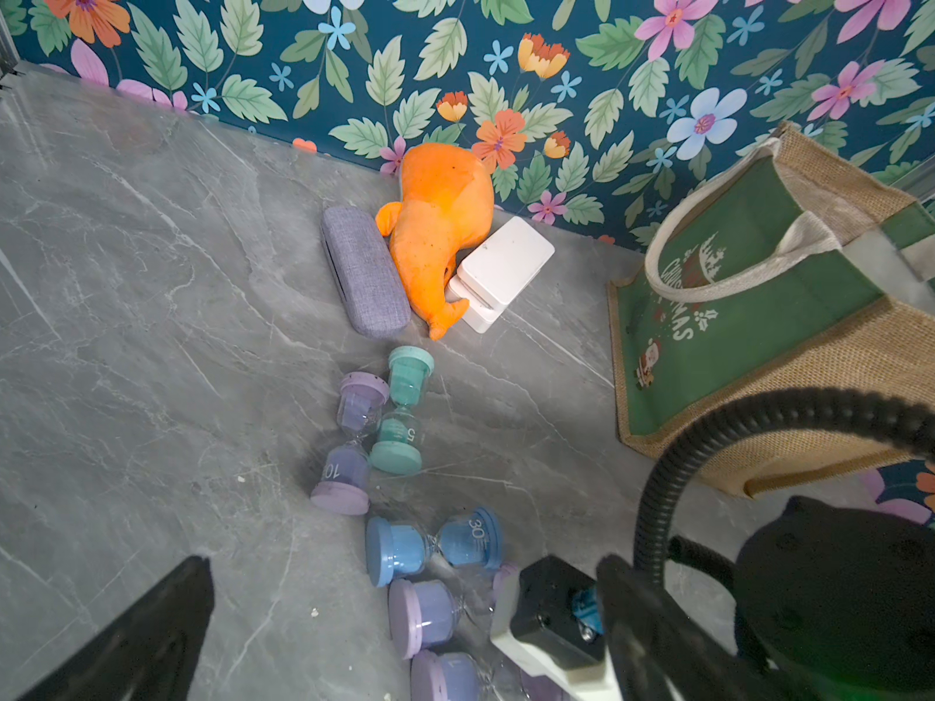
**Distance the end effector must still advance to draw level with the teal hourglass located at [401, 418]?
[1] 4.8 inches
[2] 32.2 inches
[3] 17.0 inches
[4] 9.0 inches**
4

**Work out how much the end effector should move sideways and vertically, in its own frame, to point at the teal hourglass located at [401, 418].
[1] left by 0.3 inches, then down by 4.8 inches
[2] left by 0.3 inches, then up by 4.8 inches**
1

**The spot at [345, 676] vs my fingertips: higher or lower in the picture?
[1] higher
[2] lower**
2

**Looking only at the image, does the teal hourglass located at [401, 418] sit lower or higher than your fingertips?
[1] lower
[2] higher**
2

